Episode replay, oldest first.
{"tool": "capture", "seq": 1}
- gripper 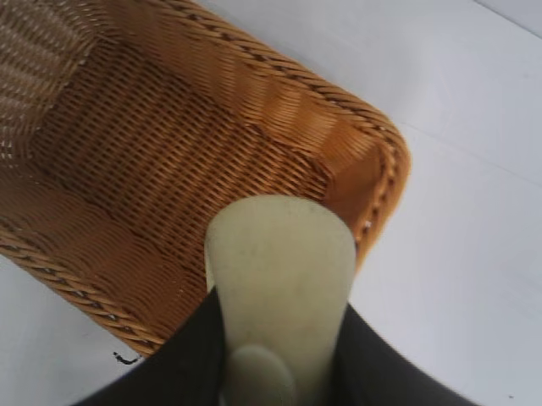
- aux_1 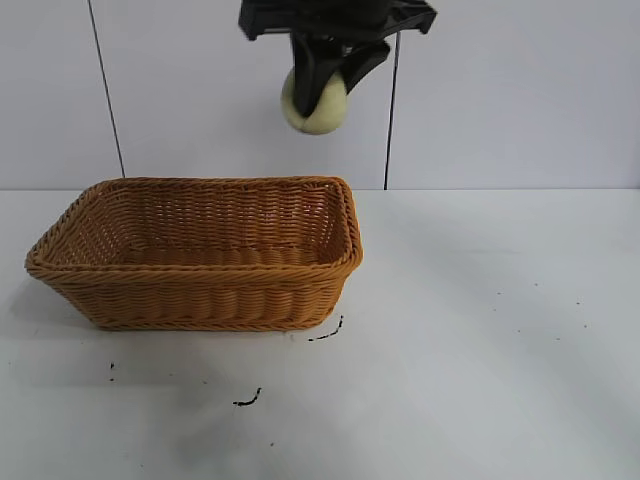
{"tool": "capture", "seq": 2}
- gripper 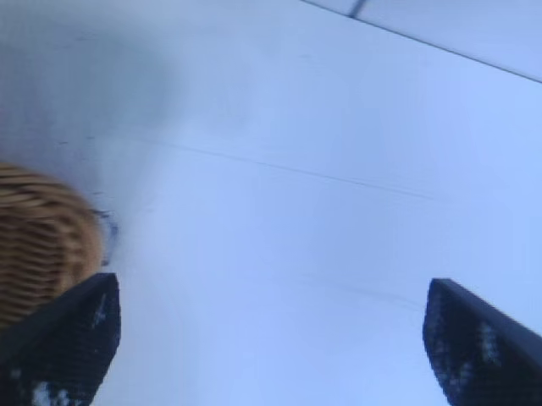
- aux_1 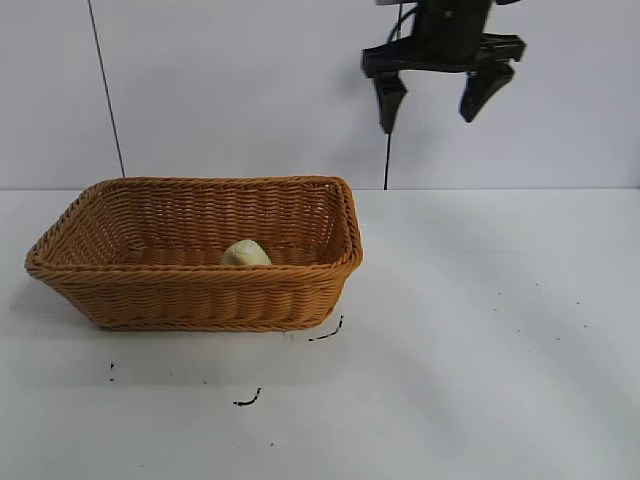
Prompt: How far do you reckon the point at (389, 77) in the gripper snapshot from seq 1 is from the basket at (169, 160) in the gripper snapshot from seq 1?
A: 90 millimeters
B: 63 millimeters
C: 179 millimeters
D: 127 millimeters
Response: C

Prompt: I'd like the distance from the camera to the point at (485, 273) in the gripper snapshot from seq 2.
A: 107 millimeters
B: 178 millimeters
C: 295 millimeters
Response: C

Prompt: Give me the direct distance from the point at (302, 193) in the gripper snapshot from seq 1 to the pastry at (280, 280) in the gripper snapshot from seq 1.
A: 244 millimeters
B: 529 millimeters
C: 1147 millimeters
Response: A

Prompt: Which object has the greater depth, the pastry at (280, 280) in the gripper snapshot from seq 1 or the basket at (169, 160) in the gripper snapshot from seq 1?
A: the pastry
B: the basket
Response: B

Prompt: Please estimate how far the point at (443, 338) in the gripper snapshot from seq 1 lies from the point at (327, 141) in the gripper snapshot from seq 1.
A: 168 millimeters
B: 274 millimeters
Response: A

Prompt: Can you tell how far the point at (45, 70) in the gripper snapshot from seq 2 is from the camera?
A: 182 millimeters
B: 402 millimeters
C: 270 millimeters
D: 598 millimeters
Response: C

